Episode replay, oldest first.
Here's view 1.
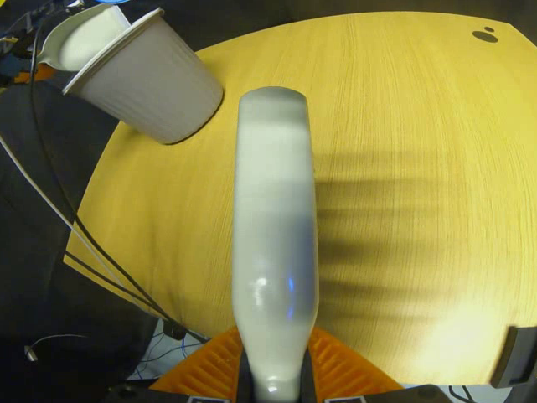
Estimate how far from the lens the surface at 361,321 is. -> 22.1 centimeters
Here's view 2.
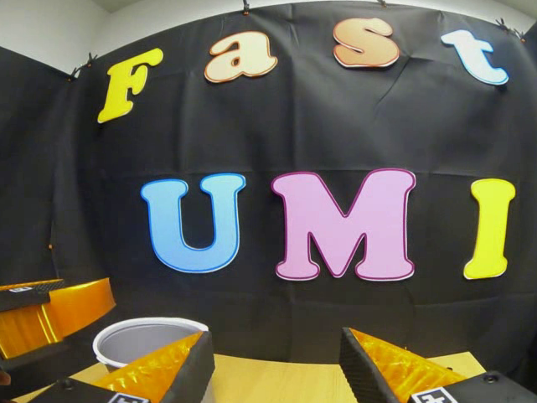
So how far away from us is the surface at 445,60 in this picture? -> 58.5 centimeters
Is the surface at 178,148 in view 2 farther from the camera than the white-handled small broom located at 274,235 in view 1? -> yes
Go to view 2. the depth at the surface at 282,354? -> 65.7 centimeters
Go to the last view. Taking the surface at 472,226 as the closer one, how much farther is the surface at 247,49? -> 18.4 centimeters
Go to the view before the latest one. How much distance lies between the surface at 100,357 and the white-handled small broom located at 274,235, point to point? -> 134.3 centimeters
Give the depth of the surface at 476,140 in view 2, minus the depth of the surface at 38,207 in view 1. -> -11.1 centimeters
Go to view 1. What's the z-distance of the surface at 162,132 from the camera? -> 40.9 centimeters
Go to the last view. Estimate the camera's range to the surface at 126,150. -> 81.7 centimeters
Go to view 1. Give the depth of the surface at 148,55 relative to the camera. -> 27.3 centimeters
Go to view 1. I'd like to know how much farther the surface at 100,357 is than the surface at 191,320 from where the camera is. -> 55.2 centimeters
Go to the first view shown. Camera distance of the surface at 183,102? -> 37.3 centimeters
